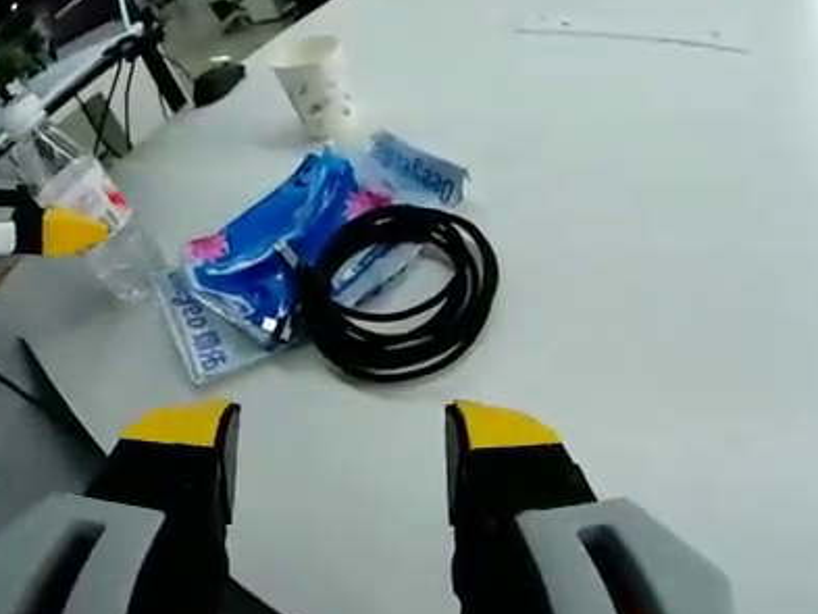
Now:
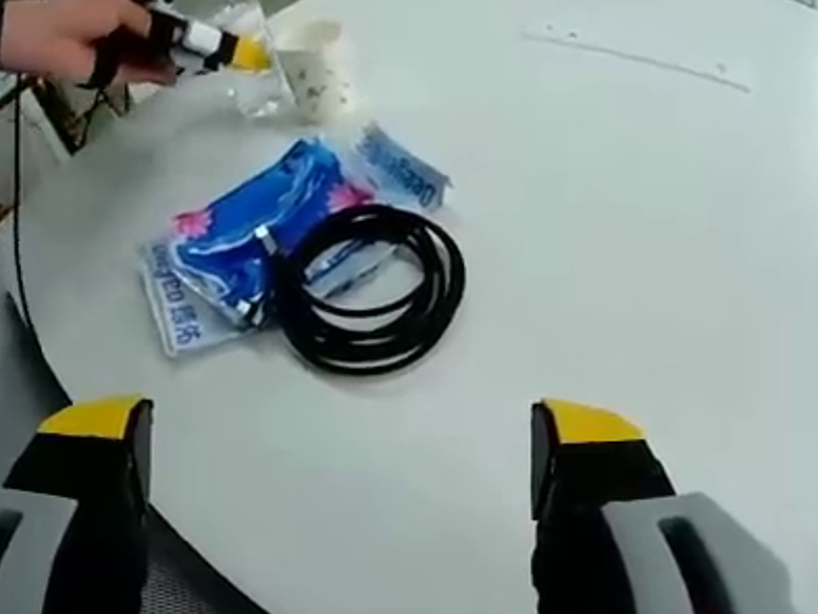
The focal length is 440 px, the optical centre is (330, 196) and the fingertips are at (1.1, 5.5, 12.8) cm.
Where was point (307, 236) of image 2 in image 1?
[327, 246]
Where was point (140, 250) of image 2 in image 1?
[155, 280]
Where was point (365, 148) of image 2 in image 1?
[376, 154]
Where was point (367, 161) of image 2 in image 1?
[380, 165]
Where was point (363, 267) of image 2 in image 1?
[390, 270]
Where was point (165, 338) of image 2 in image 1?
[190, 366]
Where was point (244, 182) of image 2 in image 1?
[258, 201]
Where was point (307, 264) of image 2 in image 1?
[332, 274]
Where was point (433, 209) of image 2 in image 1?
[455, 203]
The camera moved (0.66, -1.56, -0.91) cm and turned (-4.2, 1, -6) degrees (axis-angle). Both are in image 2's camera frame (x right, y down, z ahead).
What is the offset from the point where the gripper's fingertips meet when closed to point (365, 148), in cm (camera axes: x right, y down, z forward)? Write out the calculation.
In image 1: (376, 154)
Lens distortion: small
With the camera's turn undone = (376, 154) rotated by (4.2, -1, 6) degrees = (375, 126)
Shift in y = 126 - 148 = -22 px
Pixels from centre = 126 - 196 = -70 px
Depth = (focal length × move down - pixels from centre × move ahead) / shift = (440 × (-1.56) - (-70) × (-0.91)) / (-22) = (-686.4 - 63.7) / (-22) = -750.1 / (-22) = 34.1 cm
Right of the camera = (x - centre x) × depth / focal length = (365 - 330) × 34.1 / 440 = 2.7 cm
Down from the camera = (y - centre y) × depth / focal length = (148 - 196) × 34.1 / 440 = -3.7 cm
From the fingertips = (right, down, depth) - fingertips = (2.7, -3.7, 34.1) - (1.1, 5.5, 12.8) = (1.6, -9.2, 21.3) cm
Between the fingers? no
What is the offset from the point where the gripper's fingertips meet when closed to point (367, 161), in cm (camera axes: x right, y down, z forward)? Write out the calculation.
In image 1: (380, 165)
Lens distortion: small
With the camera's turn undone = (380, 165) rotated by (4.2, -1, 6) degrees = (377, 138)
Shift in y = 138 - 161 = -23 px
Pixels from centre = 138 - 196 = -58 px
Depth = (focal length × move down - pixels from centre × move ahead) / shift = (440 × (-1.56) - (-58) × (-0.91)) / (-23) = (-686.4 - 52.78) / (-23) = -739.18 / (-23) = 32.1 cm
Right of the camera = (x - centre x) × depth / focal length = (367 - 330) × 32.1 / 440 = 2.7 cm
Down from the camera = (y - centre y) × depth / focal length = (161 - 196) × 32.1 / 440 = -2.6 cm
From the fingertips = (right, down, depth) - fingertips = (2.7, -2.6, 32.1) - (1.1, 5.5, 12.8) = (1.6, -8.1, 19.3) cm
Between the fingers? no
